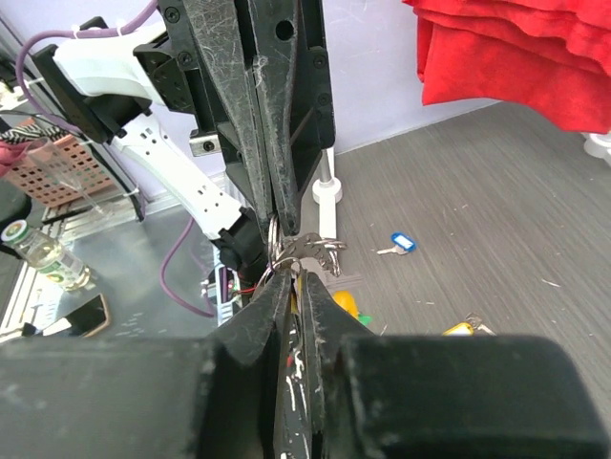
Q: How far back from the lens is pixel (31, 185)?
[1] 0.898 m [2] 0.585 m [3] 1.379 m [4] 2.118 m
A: [1] 0.898 m
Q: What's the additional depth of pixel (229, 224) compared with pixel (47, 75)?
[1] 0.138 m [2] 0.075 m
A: [1] 0.138 m
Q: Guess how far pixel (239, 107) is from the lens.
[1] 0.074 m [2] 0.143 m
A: [2] 0.143 m
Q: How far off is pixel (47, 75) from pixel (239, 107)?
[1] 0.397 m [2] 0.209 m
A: [1] 0.397 m
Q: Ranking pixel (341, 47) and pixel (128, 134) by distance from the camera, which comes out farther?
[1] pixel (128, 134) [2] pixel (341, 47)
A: [2] pixel (341, 47)
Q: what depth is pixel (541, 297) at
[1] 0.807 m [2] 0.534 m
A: [2] 0.534 m
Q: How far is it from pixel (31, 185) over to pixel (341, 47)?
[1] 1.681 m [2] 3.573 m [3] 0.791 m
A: [3] 0.791 m
